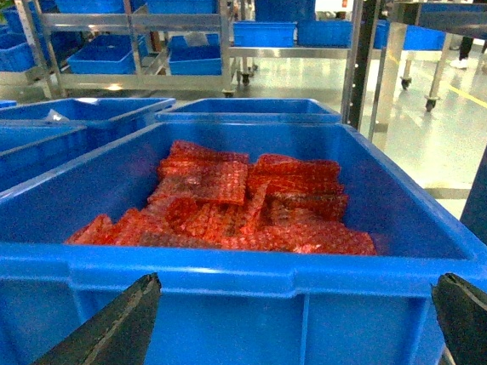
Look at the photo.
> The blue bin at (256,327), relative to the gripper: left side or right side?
Left.
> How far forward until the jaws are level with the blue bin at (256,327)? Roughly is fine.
Approx. 6 centimeters.
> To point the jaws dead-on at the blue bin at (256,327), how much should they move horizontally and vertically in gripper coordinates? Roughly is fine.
Left: 1 centimeter / down: 9 centimeters.
